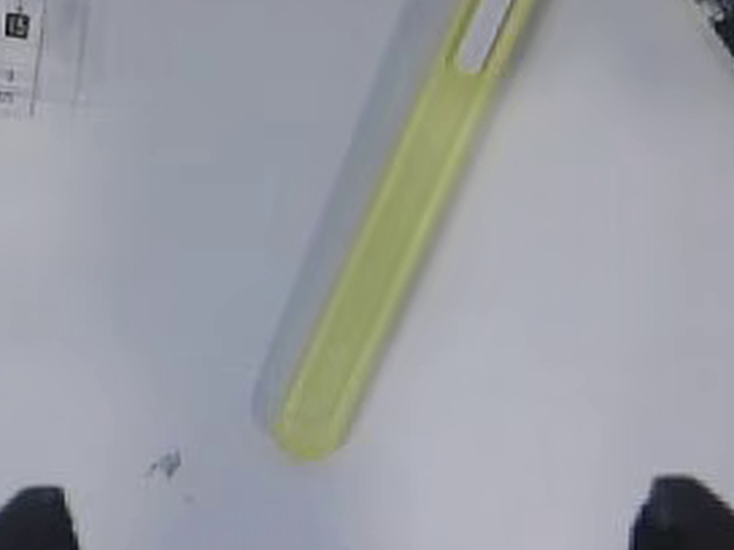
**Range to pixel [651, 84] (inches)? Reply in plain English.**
From the viewpoint of this photo, pixel [651, 84] is 11.2in away.

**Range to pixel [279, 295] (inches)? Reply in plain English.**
From the viewpoint of this photo, pixel [279, 295] is 11.6in away.

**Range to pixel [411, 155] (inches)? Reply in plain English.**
From the viewpoint of this photo, pixel [411, 155] is 11.1in away.

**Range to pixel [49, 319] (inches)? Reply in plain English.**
From the viewpoint of this photo, pixel [49, 319] is 11.7in away.

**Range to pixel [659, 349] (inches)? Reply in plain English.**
From the viewpoint of this photo, pixel [659, 349] is 11.5in away.

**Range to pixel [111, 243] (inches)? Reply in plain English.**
From the viewpoint of this photo, pixel [111, 243] is 11.6in away.

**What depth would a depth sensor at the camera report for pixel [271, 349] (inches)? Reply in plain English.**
Measured from the camera, pixel [271, 349] is 11.6in away.

